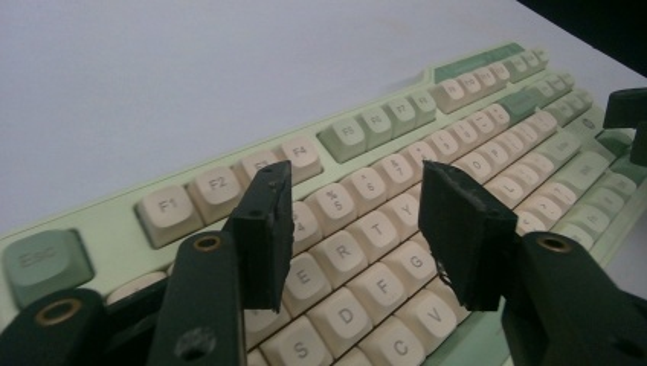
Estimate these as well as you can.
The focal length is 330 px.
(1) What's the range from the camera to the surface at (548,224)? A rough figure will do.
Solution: It's 16 cm away.
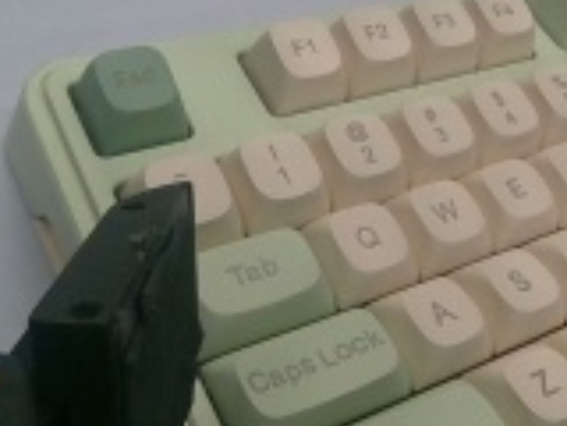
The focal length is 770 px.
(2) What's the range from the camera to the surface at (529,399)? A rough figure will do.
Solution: It's 13 cm away.
